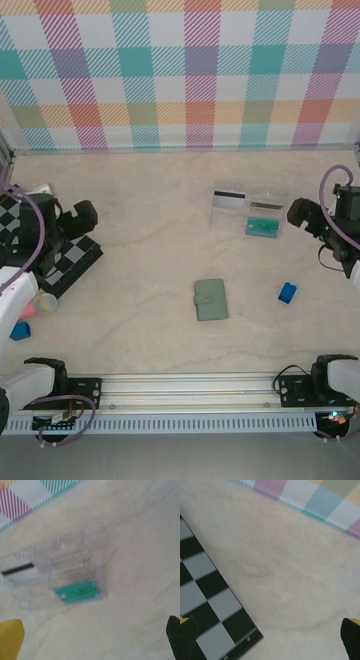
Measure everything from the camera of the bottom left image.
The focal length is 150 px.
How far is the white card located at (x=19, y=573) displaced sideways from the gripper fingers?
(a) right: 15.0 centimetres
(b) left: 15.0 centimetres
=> b
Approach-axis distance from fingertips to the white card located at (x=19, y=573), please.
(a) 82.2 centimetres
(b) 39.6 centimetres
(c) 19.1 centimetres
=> c
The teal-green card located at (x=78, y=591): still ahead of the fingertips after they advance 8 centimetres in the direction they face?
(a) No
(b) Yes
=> b
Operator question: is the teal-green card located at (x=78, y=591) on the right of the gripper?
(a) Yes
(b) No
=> b
